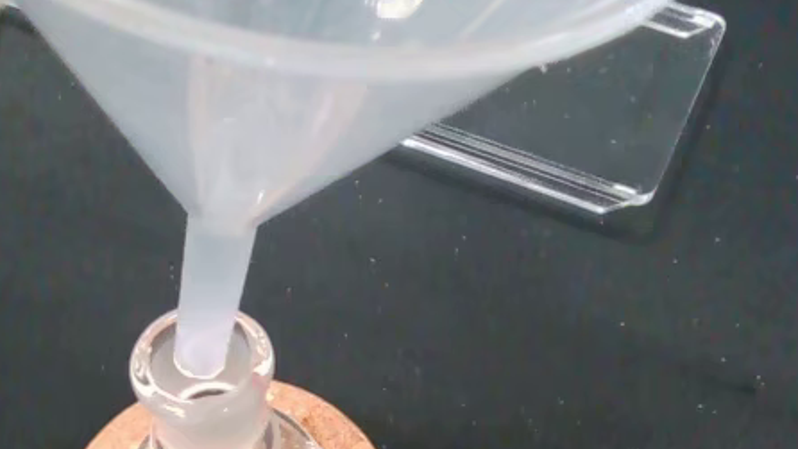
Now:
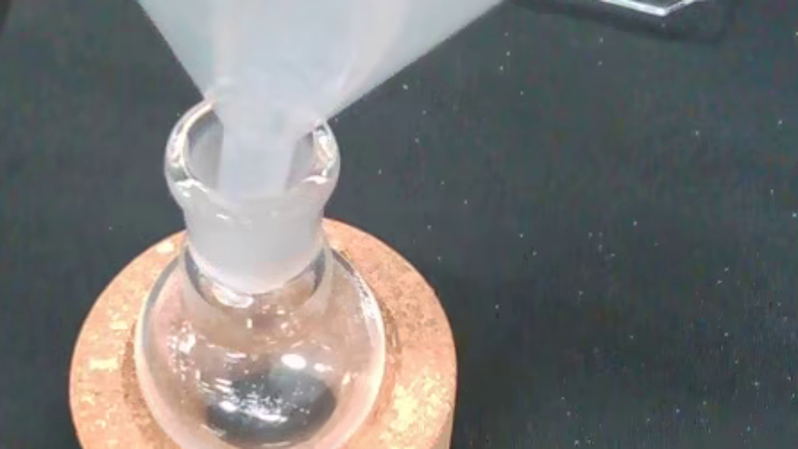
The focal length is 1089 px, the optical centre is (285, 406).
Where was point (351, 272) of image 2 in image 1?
[308, 440]
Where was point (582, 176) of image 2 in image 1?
[520, 355]
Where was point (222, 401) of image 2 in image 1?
out of view
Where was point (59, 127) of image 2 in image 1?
[63, 271]
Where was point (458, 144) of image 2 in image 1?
[415, 316]
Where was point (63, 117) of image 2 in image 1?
[67, 261]
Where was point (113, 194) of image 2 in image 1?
[107, 336]
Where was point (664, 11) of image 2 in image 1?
[603, 210]
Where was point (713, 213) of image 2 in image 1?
[630, 399]
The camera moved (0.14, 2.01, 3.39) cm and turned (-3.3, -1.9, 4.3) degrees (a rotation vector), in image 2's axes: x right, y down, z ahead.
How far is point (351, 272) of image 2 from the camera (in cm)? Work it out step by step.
Match in image 1: (308, 440)
Lens distortion: small
With the camera's turn undone = (308, 440) rotated by (3.3, 1.9, -4.3) degrees = (344, 374)
Parallax in y = 374 − 272 = 102 px
Pixels from centre = 374 − 406 = -32 px
Depth = (focal length × move down − pixels from centre × move ahead) / parallax = (1089 × 2.01 − (-32) × 3.39) / 102 = (2188.89 − (-108.48)) / 102 = 2297.37 / 102 = 22.5 cm
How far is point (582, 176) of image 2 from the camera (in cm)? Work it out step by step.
Match in image 1: (520, 355)
Lens distortion: small
With the camera's turn undone = (520, 355) rotated by (3.3, 1.9, -4.3) degrees = (552, 272)
Parallax in y = 272 − 176 = 96 px
Pixels from centre = 272 − 406 = -134 px
Depth = (focal length × move down − pixels from centre × move ahead) / parallax = (1089 × 2.01 − (-134) × 3.39) / 96 = (2188.89 − (-454.26)) / 96 = 2643.15 / 96 = 27.5 cm
